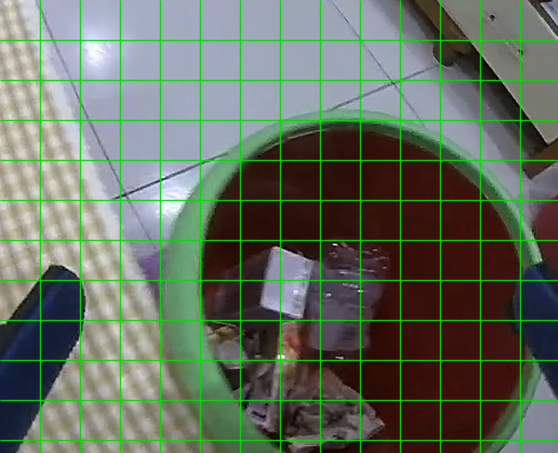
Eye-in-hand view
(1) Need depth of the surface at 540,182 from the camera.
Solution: 44.1 in
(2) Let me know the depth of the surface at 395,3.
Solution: 45.7 in
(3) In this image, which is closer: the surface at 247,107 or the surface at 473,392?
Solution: the surface at 473,392
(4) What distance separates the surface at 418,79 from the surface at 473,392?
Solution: 34.3 in
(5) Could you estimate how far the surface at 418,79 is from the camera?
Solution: 42.9 in
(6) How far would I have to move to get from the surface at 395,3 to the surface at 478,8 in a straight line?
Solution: 8.8 in
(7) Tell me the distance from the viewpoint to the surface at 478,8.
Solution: 39.8 in
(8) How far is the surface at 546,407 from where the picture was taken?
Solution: 35.4 in
